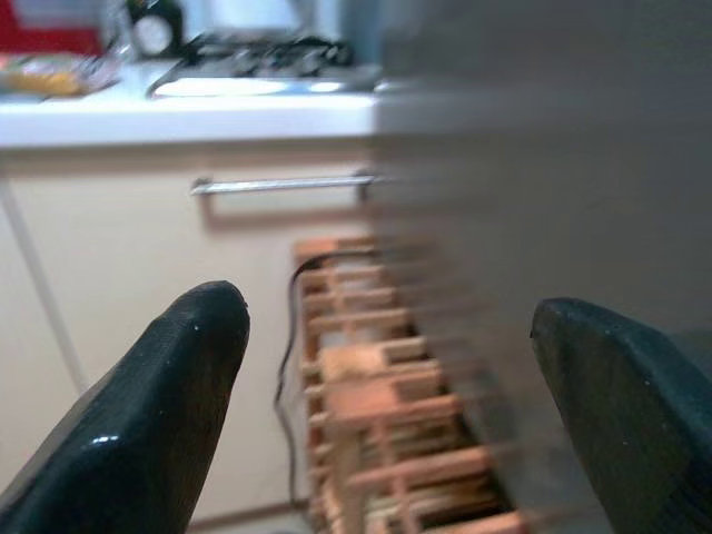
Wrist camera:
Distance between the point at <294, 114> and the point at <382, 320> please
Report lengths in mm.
My estimate is 236 mm.

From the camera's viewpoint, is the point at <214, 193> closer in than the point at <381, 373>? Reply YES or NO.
NO

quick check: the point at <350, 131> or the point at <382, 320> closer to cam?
the point at <382, 320>

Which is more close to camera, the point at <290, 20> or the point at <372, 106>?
The point at <372, 106> is closer to the camera.

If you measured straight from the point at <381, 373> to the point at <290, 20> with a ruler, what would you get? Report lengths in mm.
Looks like 651 mm.

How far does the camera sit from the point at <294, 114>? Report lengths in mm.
That's 472 mm.

